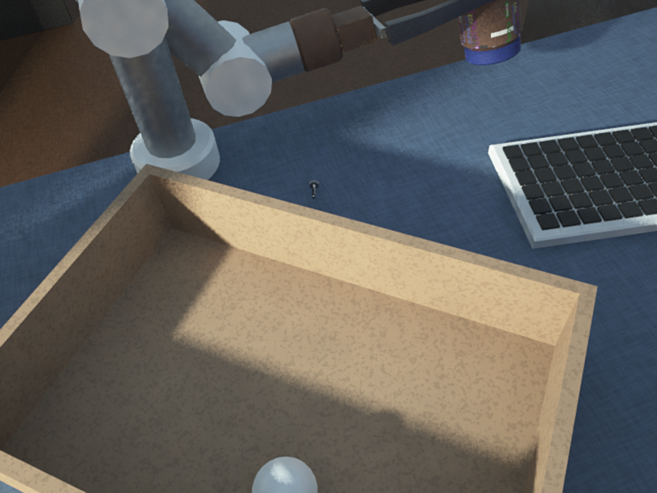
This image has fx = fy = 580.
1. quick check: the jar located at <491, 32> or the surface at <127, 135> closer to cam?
Should be the jar located at <491, 32>.
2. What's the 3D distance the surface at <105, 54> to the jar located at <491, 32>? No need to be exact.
Around 212 cm.
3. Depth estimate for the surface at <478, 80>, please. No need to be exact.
That's 68 cm.
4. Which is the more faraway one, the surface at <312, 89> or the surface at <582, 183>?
Farther: the surface at <312, 89>
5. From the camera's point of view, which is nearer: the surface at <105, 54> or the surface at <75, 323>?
The surface at <75, 323> is the nearer one.
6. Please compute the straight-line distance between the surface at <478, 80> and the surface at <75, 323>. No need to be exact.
It's about 51 cm.
